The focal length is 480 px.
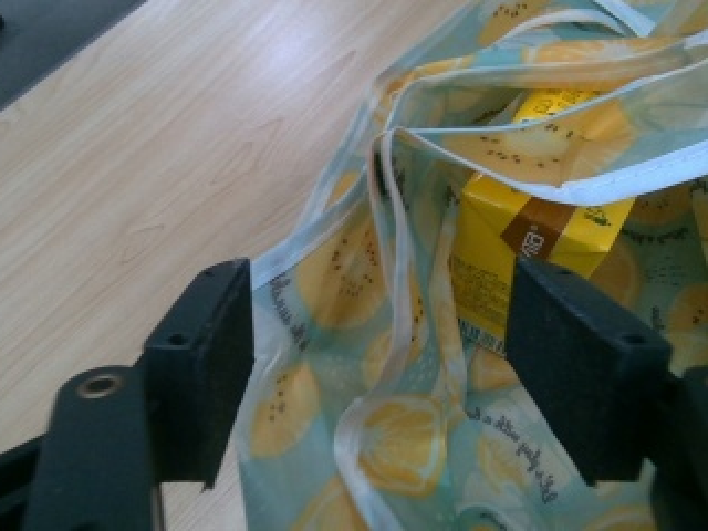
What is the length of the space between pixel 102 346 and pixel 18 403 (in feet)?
0.163

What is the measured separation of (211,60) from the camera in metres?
0.337

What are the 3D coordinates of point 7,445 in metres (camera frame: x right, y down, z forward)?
(-0.171, 0.089, 0.226)

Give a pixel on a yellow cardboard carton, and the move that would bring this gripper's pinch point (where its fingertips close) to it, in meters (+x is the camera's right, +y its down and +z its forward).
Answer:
(525, 237), offset (0.044, -0.015, 0.022)

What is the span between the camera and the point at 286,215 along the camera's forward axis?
0.879 feet

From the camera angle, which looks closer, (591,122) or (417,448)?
(591,122)

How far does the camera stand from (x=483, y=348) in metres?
0.216

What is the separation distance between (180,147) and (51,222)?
9.2 centimetres

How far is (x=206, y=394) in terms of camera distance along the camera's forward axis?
74 mm

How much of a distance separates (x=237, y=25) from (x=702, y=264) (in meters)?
0.326

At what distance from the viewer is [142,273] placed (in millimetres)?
262

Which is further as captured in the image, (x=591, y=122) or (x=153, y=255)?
(x=153, y=255)

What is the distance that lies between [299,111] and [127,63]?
0.152 m

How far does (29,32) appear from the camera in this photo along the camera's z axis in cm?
135.8

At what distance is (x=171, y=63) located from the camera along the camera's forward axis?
34.2cm

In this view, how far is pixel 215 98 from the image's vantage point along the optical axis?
0.318 m

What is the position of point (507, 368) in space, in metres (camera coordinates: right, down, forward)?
(0.066, 0.045, 0.212)

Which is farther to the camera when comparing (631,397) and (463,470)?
(463,470)
